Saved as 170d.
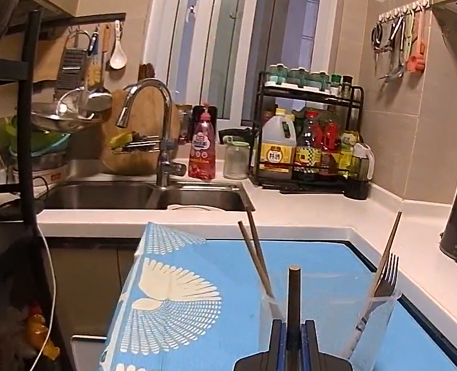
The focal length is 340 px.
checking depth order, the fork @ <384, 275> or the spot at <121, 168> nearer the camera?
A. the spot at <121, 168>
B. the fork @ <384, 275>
B.
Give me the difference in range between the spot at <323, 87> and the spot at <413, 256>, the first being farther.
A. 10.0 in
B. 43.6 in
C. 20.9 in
C.
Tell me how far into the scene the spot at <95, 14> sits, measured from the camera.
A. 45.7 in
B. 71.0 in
A.
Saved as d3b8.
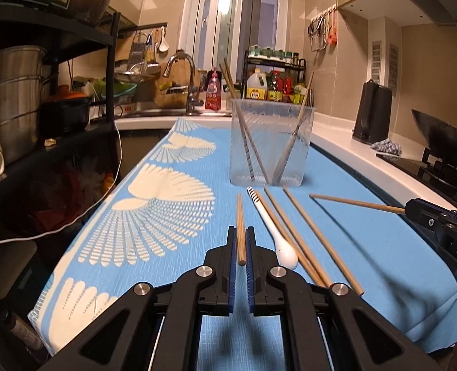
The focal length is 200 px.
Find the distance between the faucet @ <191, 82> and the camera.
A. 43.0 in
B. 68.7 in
A.
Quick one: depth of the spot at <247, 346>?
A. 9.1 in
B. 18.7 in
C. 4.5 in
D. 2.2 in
C.
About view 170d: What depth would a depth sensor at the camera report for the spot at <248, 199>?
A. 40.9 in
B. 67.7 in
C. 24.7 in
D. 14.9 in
A.
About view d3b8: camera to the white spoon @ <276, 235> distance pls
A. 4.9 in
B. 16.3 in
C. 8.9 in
C.
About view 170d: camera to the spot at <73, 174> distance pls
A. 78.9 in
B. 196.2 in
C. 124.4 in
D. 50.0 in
D.
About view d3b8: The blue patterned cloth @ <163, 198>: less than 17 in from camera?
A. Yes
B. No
A.
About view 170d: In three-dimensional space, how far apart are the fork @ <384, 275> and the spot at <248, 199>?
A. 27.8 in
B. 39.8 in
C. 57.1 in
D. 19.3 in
A.
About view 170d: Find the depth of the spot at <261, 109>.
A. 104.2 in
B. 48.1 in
B.
